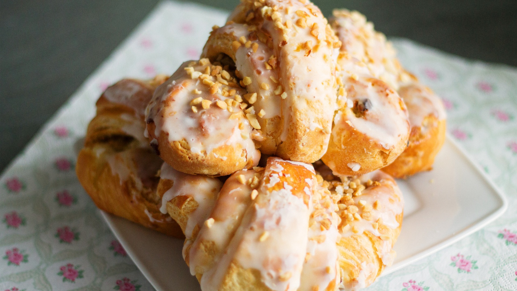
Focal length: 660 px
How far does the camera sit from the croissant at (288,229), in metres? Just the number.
0.326
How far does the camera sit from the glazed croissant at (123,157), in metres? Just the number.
0.402
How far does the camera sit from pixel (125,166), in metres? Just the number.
0.399
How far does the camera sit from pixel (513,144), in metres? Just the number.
0.500
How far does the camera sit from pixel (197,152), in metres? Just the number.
0.342
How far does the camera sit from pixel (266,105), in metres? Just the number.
0.349
